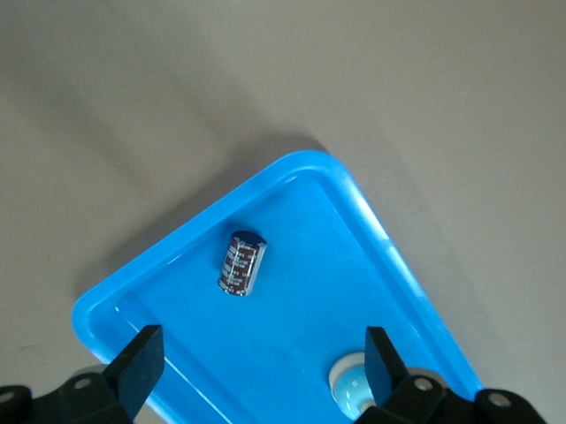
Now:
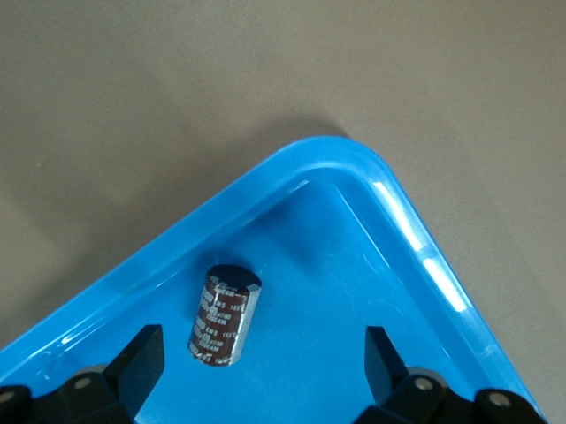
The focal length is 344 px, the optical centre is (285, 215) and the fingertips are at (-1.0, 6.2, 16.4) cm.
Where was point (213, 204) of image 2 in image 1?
[237, 192]
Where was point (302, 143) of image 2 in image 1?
[293, 154]
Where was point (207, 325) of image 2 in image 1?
[232, 268]
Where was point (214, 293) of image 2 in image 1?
[236, 248]
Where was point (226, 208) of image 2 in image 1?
[246, 195]
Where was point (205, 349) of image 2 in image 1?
[230, 284]
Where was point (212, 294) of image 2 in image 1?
[235, 248]
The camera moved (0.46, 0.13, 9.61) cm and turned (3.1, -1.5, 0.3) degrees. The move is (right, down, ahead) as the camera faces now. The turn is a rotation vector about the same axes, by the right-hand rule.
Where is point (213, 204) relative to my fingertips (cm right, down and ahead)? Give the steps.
In image 1: (237, 192)
Lens distortion: small
With the camera's turn undone = (237, 192) rotated by (-3.1, 1.5, -0.3) degrees = (246, 211)
Parallax in x = 246 − 213 = 33 px
Pixels from centre = 246 − 285 = -39 px
Depth = (focal length × move right − pixels from centre × move ahead) ÷ parallax = (344 × 0.46 − (-39) × 9.61) ÷ 33 = (158.24 − (-374.79)) ÷ 33 = 533.03 ÷ 33 = 16.2 cm
Right of the camera = (x − centre x) × depth ÷ focal length = (213 − 285) × 16.2 ÷ 344 = -3.4 cm
Down from the camera = (y − centre y) × depth ÷ focal length = (204 − 215) × 16.2 ÷ 344 = -0.5 cm
From the fingertips = (right, down, depth) − fingertips = (-3.4, -0.5, 16.2) − (-1.0, 6.2, 16.4) = (-2.4, -6.7, -0.2) cm
Is that point where the fingertips would close? no
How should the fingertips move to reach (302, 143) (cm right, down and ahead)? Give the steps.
In image 1: (293, 154)
Lens distortion: small
With the camera's turn undone = (293, 154) rotated by (-3.1, 1.5, -0.3) degrees = (302, 173)
Parallax in y = 173 − 143 = 30 px
Pixels from centre = 173 − 215 = -42 px
Depth = (focal length × move down − pixels from centre × move ahead) ÷ parallax = (344 × 0.13 − (-42) × 9.61) ÷ 30 = (44.72 − (-403.62)) ÷ 30 = 448.34 ÷ 30 = 14.9 cm
Right of the camera = (x − centre x) × depth ÷ focal length = (302 − 285) × 14.9 ÷ 344 = 0.7 cm
Down from the camera = (y − centre y) × depth ÷ focal length = (143 − 215) × 14.9 ÷ 344 = -3.1 cm
From the fingertips = (right, down, depth) − fingertips = (0.7, -3.1, 14.9) − (-1.0, 6.2, 16.4) = (1.7, -9.3, -1.5) cm
Is that point where the fingertips would close? no
